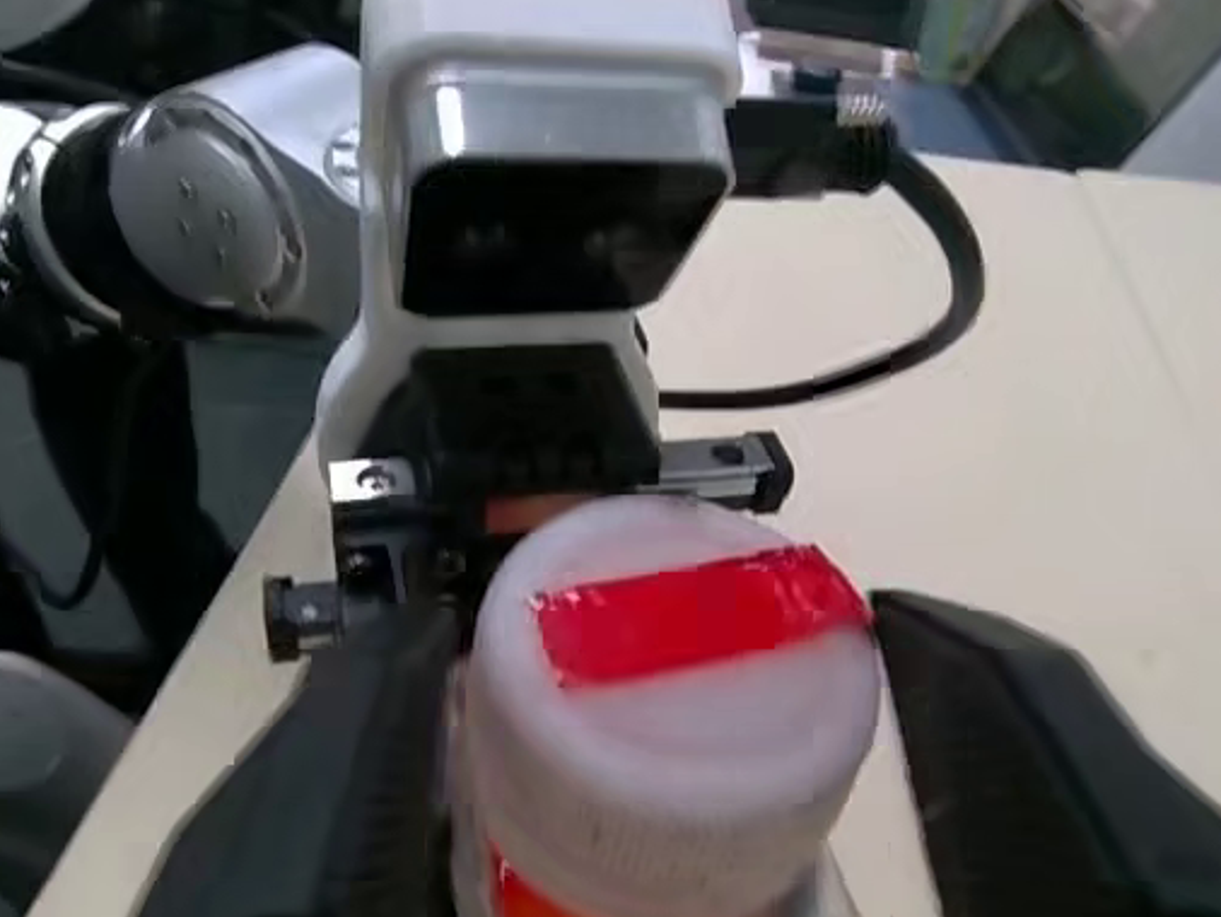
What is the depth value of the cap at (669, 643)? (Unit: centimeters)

about 9.7 centimeters

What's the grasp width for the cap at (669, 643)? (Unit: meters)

about 0.040 meters

